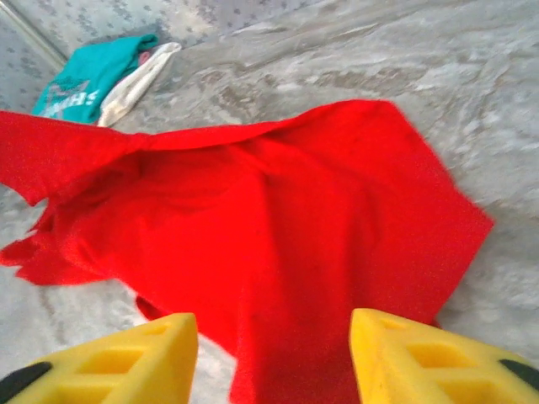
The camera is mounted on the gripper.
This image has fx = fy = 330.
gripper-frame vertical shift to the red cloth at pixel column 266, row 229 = 0.062 m down
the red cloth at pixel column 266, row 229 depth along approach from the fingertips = 0.163 m
